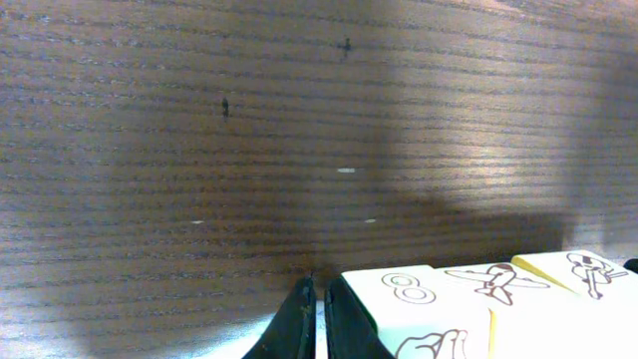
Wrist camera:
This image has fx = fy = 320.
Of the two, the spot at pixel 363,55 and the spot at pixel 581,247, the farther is the spot at pixel 581,247.
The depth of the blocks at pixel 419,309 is 8.2 centimetres.
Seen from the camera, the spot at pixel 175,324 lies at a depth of 9.0 centimetres.
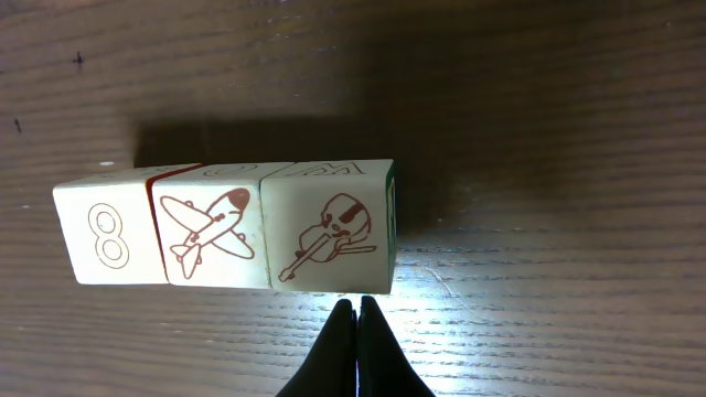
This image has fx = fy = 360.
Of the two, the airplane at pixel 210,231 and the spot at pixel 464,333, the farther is the spot at pixel 464,333.
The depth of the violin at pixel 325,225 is 8.5 centimetres.
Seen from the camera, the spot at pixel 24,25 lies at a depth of 12.2 centimetres.
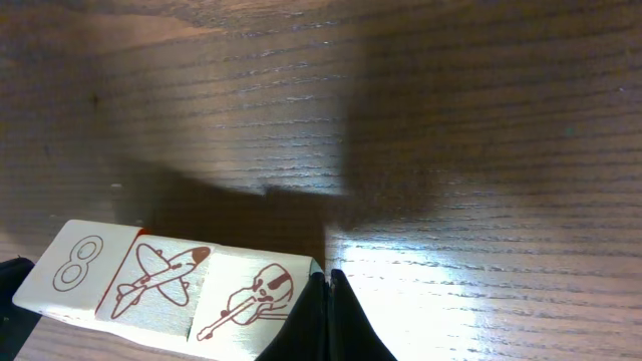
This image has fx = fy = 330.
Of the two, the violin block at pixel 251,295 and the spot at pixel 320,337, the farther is the violin block at pixel 251,295.
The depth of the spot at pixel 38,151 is 14.6 centimetres.
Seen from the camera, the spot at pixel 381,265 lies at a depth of 11.3 centimetres.
